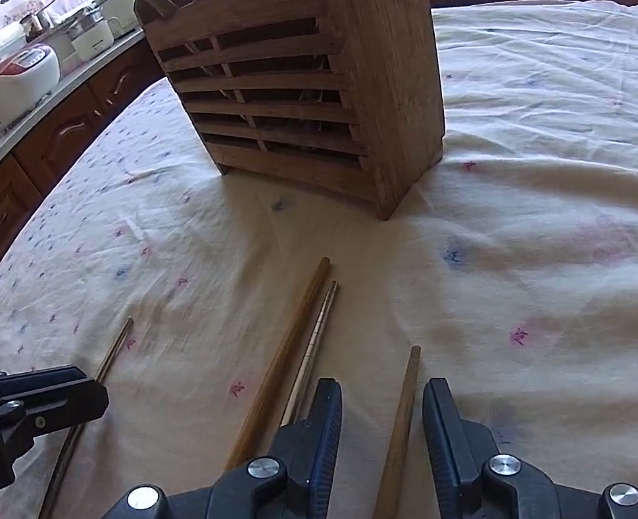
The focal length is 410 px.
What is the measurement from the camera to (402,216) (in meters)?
0.182

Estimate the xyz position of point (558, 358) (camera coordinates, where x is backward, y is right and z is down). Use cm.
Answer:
(-11.3, 7.8, 3.2)

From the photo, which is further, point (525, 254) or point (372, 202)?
point (372, 202)

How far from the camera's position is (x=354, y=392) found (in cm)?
13.1

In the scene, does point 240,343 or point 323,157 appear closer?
point 240,343

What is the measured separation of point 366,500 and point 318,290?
8.6 centimetres

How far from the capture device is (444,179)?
7.44 inches

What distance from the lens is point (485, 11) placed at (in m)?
0.353

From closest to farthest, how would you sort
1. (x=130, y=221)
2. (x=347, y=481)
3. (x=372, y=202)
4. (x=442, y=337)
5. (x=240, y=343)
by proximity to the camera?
(x=347, y=481) → (x=442, y=337) → (x=240, y=343) → (x=372, y=202) → (x=130, y=221)

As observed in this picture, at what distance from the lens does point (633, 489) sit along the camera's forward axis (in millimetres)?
54

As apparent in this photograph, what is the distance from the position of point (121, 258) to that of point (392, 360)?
19.0 cm

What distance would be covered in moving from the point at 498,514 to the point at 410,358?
7.2 cm

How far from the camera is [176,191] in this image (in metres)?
0.271

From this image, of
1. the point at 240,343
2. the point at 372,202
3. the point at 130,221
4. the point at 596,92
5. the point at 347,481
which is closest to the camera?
the point at 347,481

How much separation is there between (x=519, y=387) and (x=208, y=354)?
0.400 ft

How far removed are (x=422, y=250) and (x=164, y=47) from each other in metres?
0.181

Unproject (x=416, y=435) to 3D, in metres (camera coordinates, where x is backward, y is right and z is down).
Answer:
(-0.114, 0.029, 0.054)

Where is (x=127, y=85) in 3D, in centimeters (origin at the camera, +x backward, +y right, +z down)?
(-122.7, -69.2, -61.5)

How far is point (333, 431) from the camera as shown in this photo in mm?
100

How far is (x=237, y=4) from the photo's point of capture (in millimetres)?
140

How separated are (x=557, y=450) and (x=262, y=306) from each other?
126mm

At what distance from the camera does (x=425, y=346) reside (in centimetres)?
13.4
